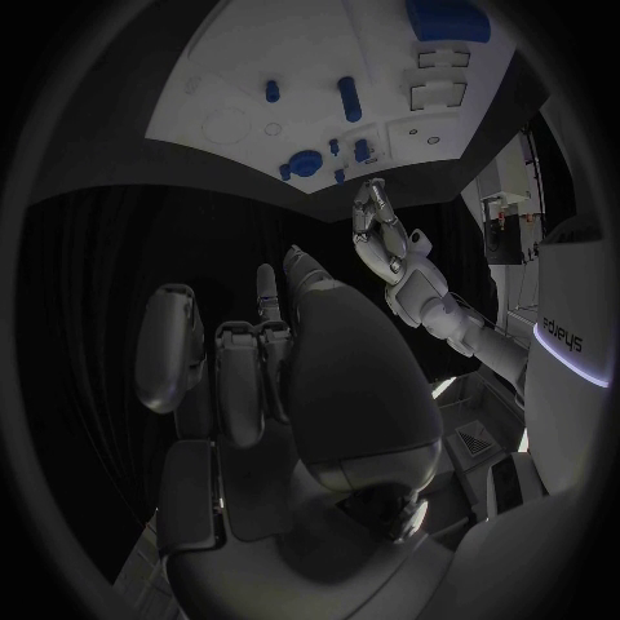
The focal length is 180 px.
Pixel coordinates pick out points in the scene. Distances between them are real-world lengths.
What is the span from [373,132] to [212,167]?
0.265 metres

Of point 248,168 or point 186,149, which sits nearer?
point 186,149

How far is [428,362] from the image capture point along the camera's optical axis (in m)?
1.045

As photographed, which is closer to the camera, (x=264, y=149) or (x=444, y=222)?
(x=264, y=149)

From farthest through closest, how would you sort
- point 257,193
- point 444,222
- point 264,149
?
point 444,222 > point 257,193 > point 264,149

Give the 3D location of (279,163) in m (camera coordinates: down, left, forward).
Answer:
(-0.213, 0.047, 0.269)

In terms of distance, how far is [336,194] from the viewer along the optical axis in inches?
18.74

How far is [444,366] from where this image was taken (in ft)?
3.410

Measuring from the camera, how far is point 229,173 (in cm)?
26.8

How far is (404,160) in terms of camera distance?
26.9cm

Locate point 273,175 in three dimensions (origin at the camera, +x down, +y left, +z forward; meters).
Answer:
(-0.216, 0.065, 0.304)

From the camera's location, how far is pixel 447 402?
197.1 cm

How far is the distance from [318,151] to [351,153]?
6.3 centimetres

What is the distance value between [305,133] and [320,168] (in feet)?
0.372

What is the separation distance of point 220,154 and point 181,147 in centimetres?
6.1

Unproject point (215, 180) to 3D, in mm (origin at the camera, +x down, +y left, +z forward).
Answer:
(-202, 176, 273)

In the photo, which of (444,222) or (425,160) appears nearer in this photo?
(425,160)

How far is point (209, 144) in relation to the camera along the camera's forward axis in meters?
0.175

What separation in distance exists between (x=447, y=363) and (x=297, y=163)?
1442 millimetres

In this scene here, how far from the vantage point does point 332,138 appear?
0.219 m

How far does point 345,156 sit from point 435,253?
1079 millimetres

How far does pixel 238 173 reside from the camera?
278 millimetres

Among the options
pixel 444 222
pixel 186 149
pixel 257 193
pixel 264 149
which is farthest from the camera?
pixel 444 222
